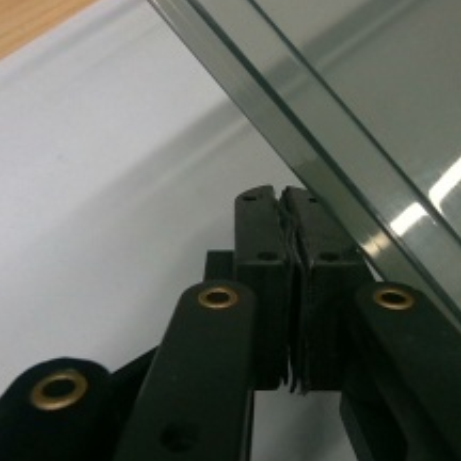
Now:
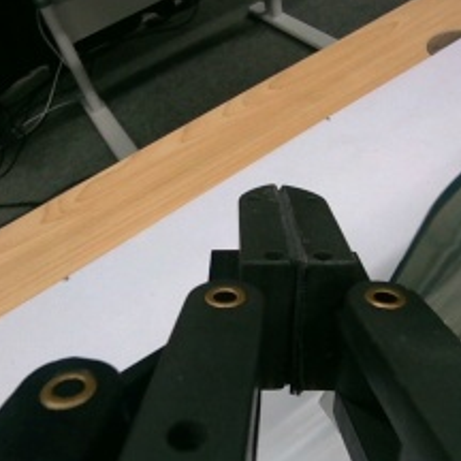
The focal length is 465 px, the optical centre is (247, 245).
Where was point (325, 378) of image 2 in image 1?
on the gripper
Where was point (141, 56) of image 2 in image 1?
out of view
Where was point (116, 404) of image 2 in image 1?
on the gripper
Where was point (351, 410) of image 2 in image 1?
on the gripper
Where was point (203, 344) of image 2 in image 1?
on the gripper
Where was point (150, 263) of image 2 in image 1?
[52, 101]
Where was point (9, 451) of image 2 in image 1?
on the gripper
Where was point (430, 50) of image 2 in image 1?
out of view
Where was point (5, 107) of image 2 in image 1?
out of view
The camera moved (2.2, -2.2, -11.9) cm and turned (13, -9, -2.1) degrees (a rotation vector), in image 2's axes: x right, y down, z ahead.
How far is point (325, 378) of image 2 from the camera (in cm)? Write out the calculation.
Same point in image 1: it moves with the camera, so can't triangulate
Depth: about 9.1 cm
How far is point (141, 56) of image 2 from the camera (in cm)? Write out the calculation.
Same point in image 1: out of view, so can't triangulate
Depth: about 178.3 cm
